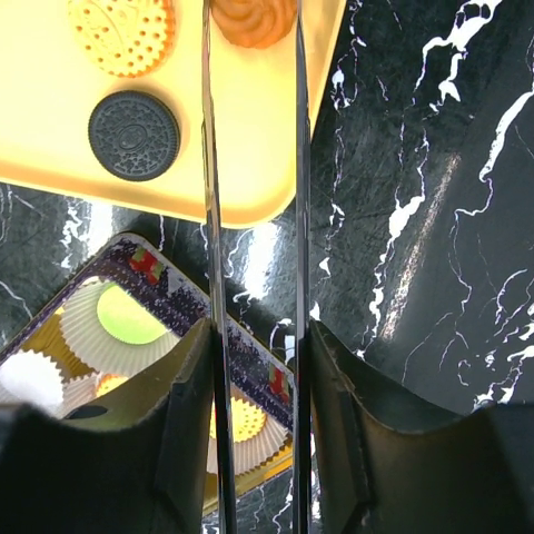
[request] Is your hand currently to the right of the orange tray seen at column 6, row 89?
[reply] yes
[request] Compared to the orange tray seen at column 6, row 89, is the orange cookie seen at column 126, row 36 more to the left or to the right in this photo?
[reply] right
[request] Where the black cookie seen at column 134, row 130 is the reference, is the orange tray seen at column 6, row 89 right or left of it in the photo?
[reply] left
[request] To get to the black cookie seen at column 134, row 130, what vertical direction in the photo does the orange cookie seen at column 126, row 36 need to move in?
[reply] down
